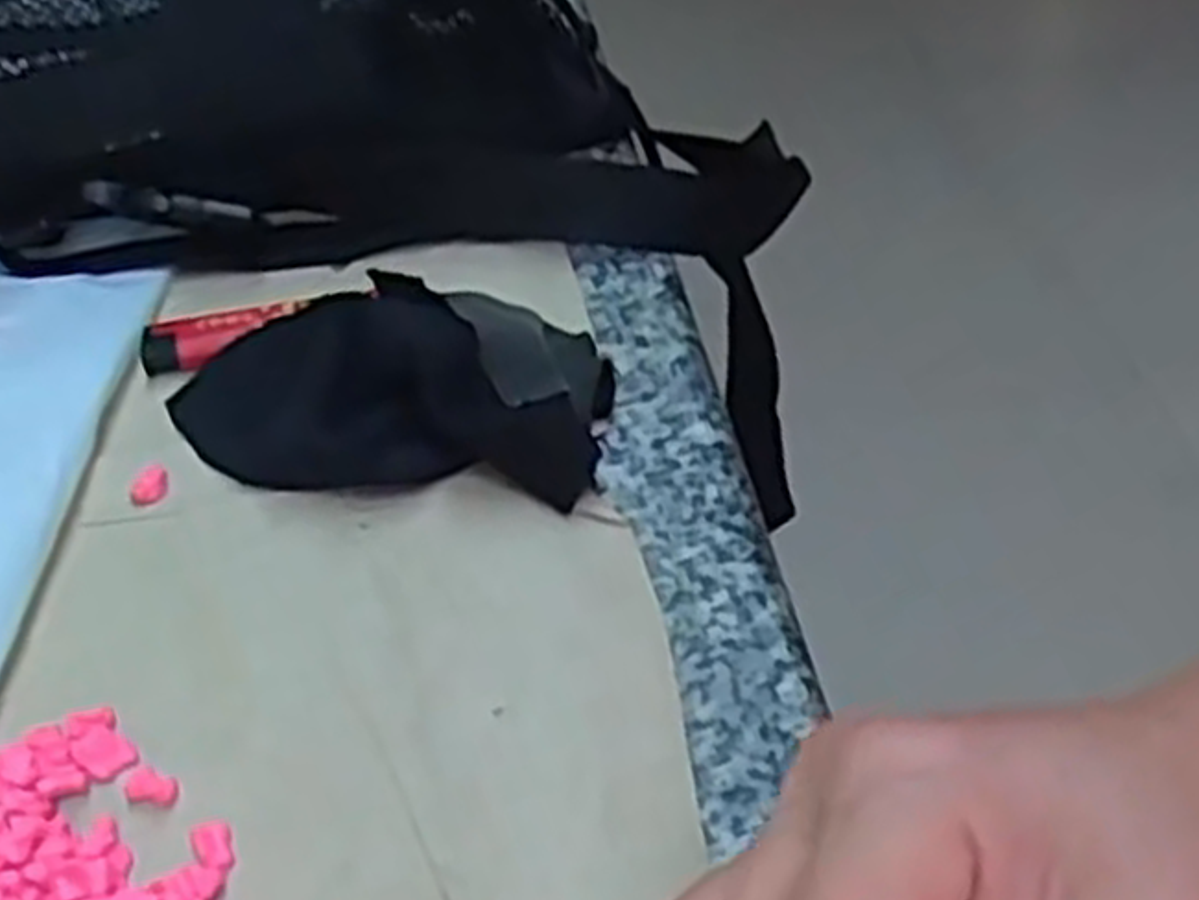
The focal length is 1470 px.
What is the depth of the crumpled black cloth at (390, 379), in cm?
41.9
